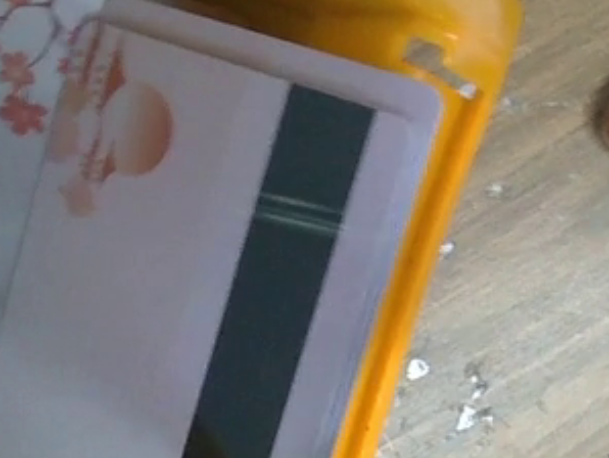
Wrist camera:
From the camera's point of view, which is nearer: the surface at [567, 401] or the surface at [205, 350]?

the surface at [205, 350]

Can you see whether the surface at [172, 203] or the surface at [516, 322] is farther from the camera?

the surface at [516, 322]

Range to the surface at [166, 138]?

106 millimetres

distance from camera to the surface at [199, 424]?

102 millimetres

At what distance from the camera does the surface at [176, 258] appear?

105 millimetres

